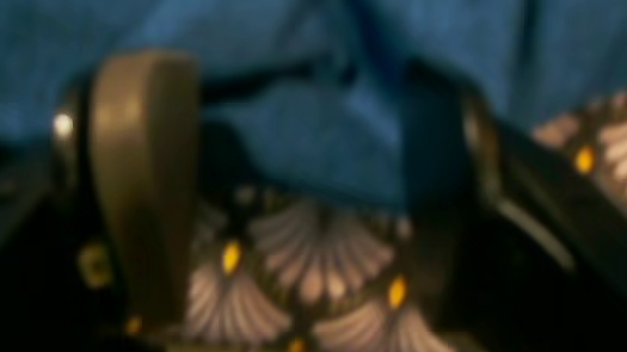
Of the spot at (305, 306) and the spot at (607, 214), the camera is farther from the spot at (305, 306).
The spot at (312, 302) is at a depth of 153 mm.
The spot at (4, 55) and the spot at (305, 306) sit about 88 mm from each other.
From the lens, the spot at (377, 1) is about 139 mm away.
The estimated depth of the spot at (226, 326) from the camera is 154 mm.
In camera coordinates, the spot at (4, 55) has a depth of 140 mm.
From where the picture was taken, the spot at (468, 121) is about 87 mm away.
